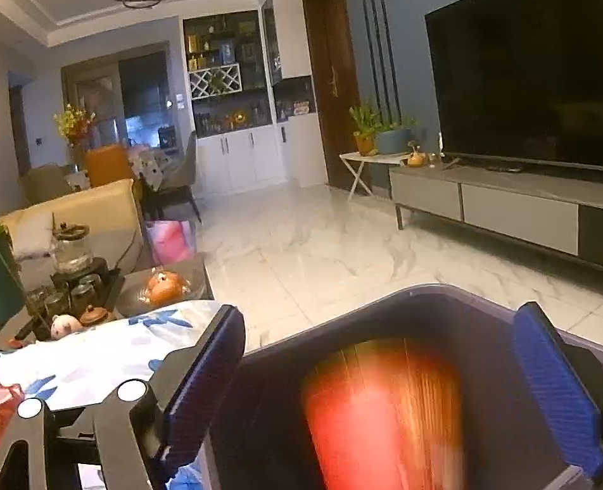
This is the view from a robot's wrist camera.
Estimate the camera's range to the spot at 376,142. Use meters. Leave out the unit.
2.52

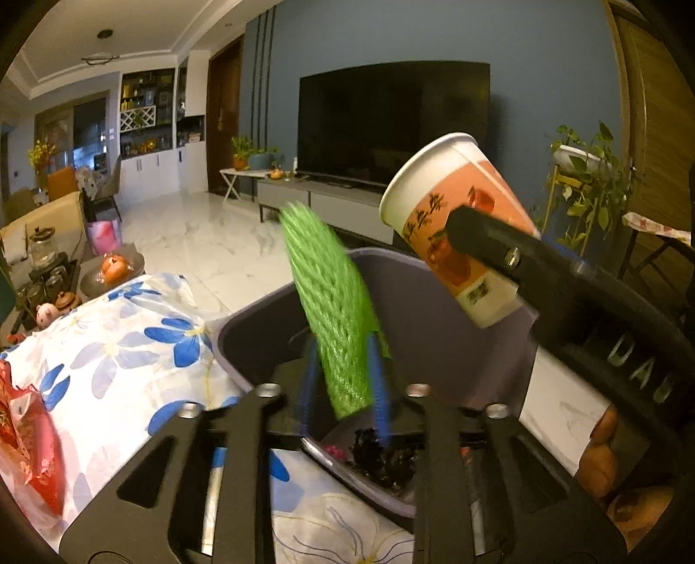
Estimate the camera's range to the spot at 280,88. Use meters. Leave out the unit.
2.05

